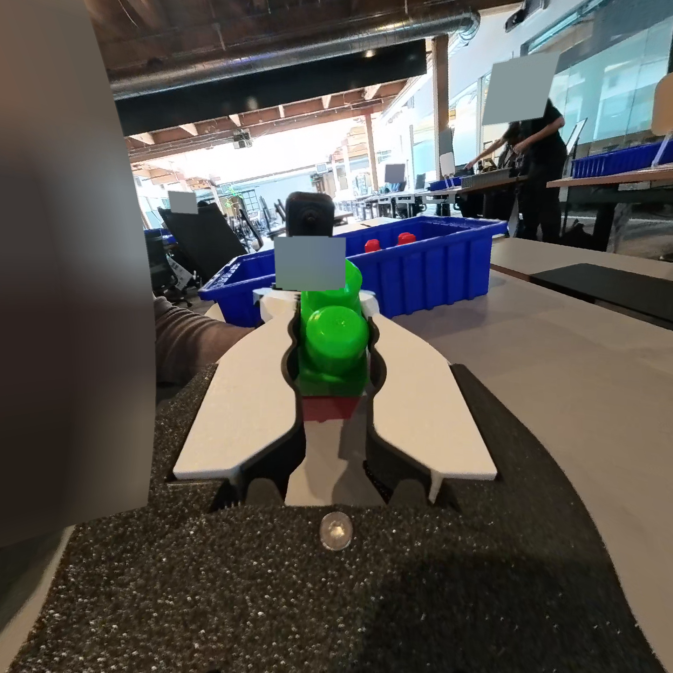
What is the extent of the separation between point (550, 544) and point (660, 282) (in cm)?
49.5

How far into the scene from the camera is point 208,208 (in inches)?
53.68

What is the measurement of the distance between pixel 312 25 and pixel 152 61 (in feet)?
7.01

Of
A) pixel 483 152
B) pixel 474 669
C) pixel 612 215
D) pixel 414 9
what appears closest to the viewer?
pixel 474 669

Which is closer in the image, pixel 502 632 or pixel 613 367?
pixel 502 632

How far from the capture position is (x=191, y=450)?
66 millimetres

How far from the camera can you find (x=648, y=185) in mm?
1527

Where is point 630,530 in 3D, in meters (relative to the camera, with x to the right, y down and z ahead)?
(0.146, 0.097, 0.140)

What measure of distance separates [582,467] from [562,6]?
6.15m

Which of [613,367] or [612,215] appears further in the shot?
[612,215]

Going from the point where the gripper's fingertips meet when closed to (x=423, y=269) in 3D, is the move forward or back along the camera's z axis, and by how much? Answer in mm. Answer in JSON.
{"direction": "forward", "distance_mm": 249}

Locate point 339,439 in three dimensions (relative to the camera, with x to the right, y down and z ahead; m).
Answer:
(0.002, 0.084, 0.230)

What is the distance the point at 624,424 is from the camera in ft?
0.63

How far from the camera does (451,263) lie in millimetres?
394

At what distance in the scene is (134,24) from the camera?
3.33m

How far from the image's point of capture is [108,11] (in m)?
3.14

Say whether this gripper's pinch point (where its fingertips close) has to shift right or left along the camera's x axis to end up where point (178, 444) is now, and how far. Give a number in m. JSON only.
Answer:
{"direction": "left", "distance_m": 0.037}

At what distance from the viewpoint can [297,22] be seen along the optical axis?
3.69 m

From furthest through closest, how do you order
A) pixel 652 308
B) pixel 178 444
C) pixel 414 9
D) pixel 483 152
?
pixel 414 9
pixel 483 152
pixel 652 308
pixel 178 444

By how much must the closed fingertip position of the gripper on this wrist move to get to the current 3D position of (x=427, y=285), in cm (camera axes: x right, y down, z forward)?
(13.0, -6.2, 25.7)

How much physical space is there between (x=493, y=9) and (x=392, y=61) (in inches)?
59.54

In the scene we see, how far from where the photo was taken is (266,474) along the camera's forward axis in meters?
0.07

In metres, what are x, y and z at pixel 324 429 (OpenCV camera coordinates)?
(-0.010, 0.080, 0.243)

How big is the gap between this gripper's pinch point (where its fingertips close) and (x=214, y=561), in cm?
11.0

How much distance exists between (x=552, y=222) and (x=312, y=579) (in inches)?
145.50

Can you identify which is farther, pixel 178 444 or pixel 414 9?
pixel 414 9

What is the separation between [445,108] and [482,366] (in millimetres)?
5777
